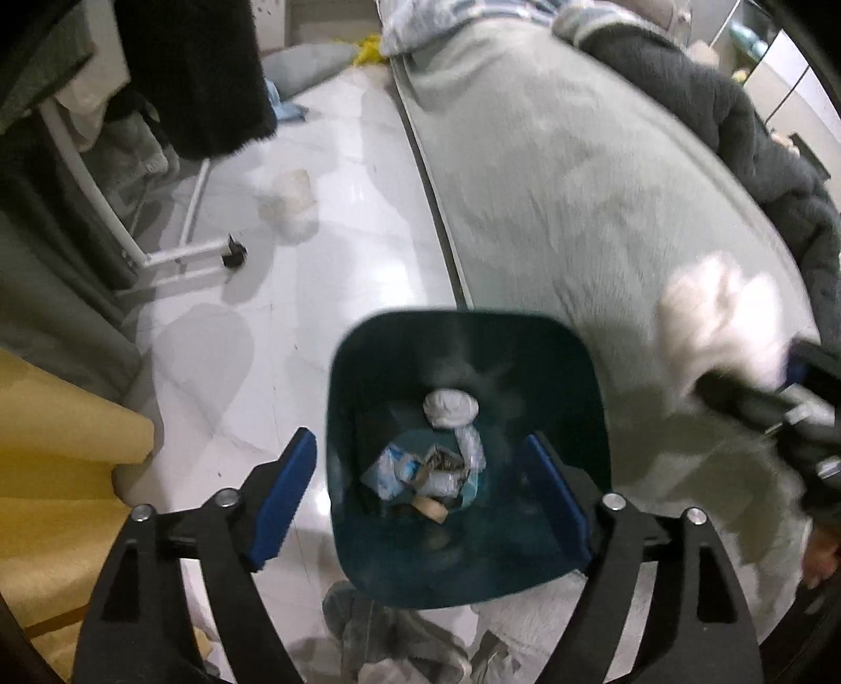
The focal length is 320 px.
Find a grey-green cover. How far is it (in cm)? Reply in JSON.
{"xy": [578, 184], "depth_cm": 23.4}
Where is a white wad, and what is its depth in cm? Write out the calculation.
Location: (449, 408)
Edge pixels: (423, 406), (478, 412)
Span in pixels = √((478 - 423)² + (412 - 406)²) = 55 px
Physical span ≈ 8.1 cm
Distance from the camera = focal length · physical span / span in pixels = 320 · 8.1 / 55 = 47.1 cm
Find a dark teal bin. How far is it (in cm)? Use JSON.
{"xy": [462, 319], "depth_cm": 26.3}
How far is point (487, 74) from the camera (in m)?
0.33
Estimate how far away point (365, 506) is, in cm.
42.3
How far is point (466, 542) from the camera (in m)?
0.40
